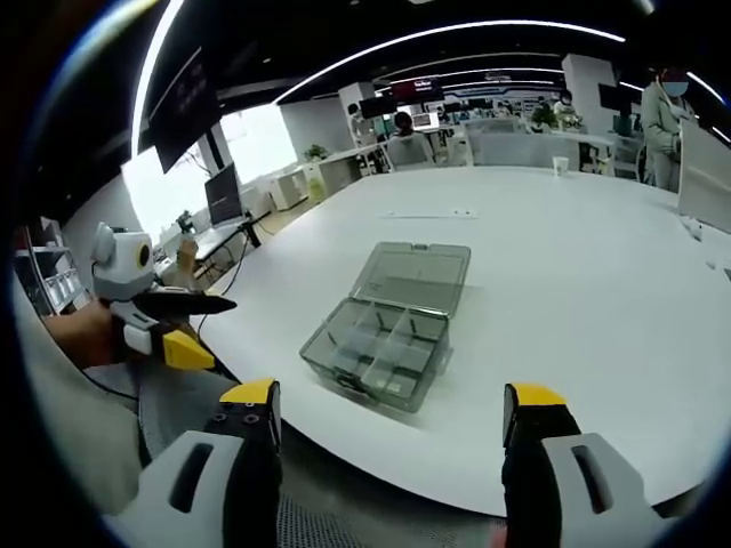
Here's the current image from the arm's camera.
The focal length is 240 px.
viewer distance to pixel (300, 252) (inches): 26.6
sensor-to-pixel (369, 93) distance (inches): 191.2
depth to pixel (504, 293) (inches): 13.6
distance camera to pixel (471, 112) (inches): 166.8
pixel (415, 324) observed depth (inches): 12.3
